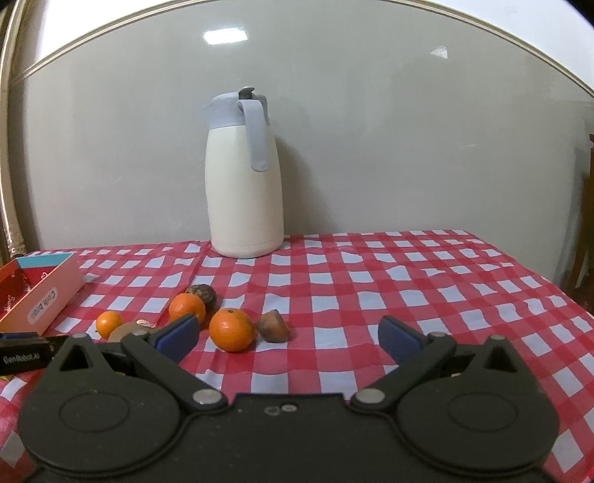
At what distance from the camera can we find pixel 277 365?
0.224 m

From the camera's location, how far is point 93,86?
1.429ft

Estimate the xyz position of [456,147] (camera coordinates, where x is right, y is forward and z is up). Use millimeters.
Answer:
(369, 502, 231)

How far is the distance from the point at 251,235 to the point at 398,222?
32.1 cm

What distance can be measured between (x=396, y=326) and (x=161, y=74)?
609 mm

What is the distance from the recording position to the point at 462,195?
0.539m

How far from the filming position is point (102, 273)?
15.76 inches

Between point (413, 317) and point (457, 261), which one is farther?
point (457, 261)

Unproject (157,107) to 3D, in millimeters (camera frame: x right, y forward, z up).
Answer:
(-274, 471, 299)

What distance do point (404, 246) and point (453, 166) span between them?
246 millimetres

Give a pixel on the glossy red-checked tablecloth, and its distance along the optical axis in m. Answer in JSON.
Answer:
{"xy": [408, 282], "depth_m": 0.347}

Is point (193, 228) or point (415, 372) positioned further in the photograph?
point (193, 228)

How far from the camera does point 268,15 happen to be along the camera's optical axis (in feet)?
1.333

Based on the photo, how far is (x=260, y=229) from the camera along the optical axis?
43.4 centimetres

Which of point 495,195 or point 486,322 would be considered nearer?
point 486,322

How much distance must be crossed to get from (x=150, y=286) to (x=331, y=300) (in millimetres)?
252

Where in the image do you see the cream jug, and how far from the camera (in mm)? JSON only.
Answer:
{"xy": [243, 193], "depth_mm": 406}

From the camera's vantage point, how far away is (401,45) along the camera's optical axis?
1.399ft

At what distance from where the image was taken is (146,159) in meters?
0.509
